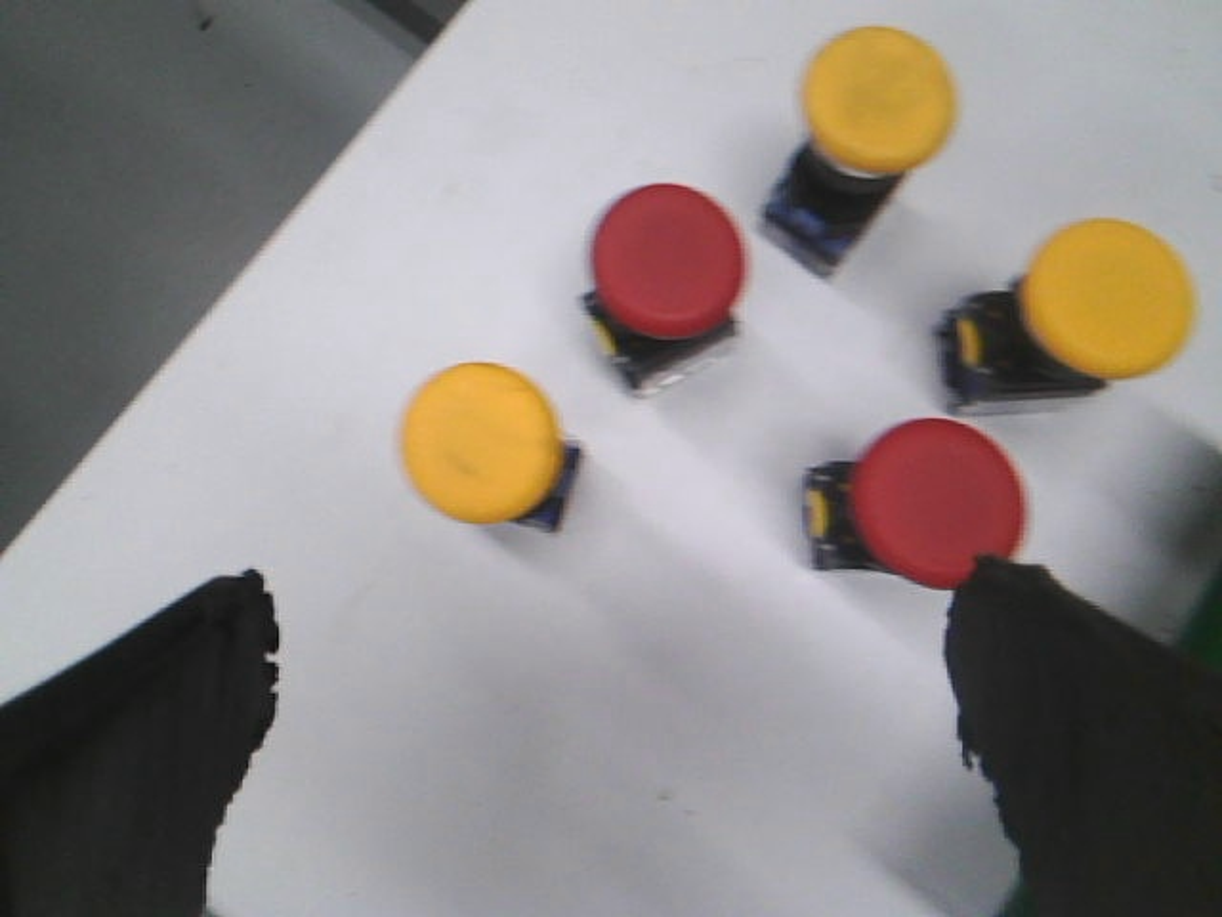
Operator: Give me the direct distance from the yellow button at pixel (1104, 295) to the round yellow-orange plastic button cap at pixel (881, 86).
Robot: 72 mm
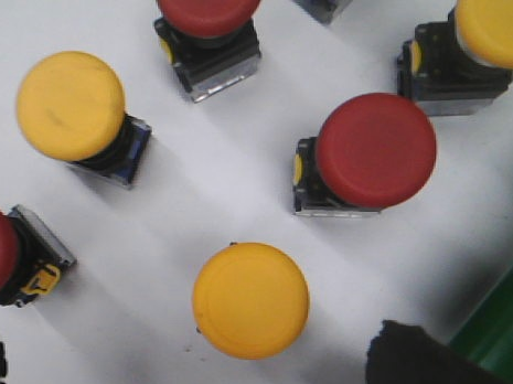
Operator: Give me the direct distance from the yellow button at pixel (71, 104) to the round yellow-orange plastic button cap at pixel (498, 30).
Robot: 142 mm
